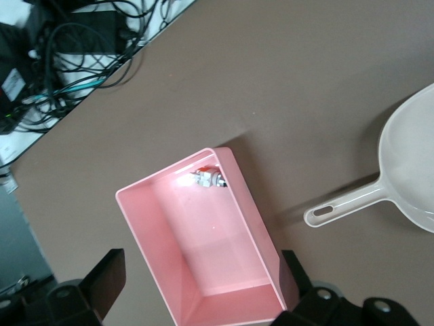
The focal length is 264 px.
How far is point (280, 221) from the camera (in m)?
0.516
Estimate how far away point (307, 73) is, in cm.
44.9
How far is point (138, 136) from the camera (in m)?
0.597
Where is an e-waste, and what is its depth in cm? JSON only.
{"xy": [207, 178], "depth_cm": 51.5}
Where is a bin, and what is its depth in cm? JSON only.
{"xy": [153, 238], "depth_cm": 56.2}
